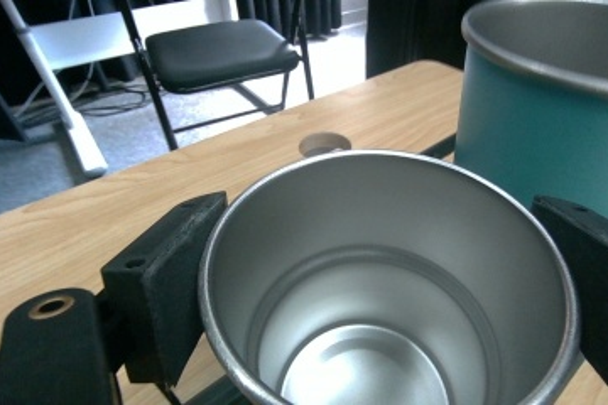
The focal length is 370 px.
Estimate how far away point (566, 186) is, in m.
0.110
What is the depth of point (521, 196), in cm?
12.1
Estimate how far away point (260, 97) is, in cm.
171.1
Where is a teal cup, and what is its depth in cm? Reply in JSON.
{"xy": [576, 108], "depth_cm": 9.3}
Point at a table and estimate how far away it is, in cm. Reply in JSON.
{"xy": [86, 220], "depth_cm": 27.5}
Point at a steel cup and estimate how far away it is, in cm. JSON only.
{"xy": [390, 279], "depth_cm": 11.4}
